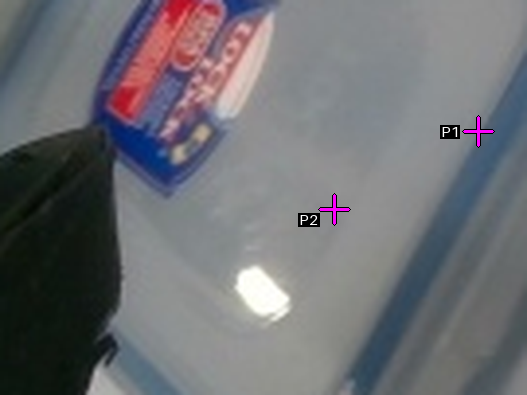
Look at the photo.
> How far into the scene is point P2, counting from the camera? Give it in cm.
11.7 cm
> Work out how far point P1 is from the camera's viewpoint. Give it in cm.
10.6 cm
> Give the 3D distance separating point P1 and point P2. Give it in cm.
2.3 cm
